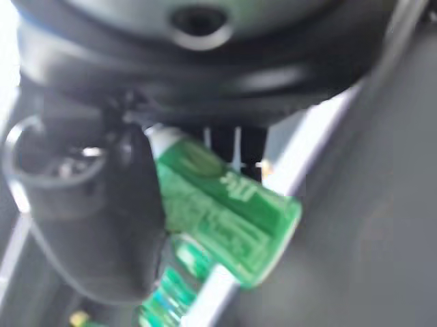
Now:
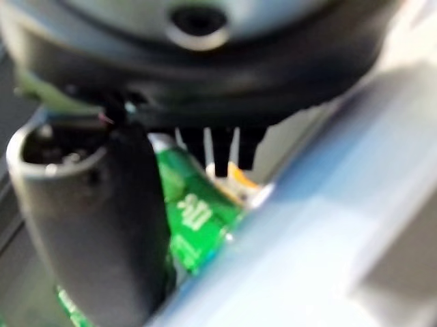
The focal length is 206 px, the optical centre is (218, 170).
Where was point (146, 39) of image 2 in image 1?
on the gripper
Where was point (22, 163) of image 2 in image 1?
on the gripper
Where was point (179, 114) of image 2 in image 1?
on the gripper
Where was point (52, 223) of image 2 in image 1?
on the gripper
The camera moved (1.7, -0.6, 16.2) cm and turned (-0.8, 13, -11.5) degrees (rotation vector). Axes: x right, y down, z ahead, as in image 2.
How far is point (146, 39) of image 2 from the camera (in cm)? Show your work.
In image 1: it moves with the camera, so can't triangulate
Depth by eye ≈ 4.5 cm
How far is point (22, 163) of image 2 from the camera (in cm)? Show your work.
In image 1: it moves with the camera, so can't triangulate
Depth by eye ≈ 4.8 cm
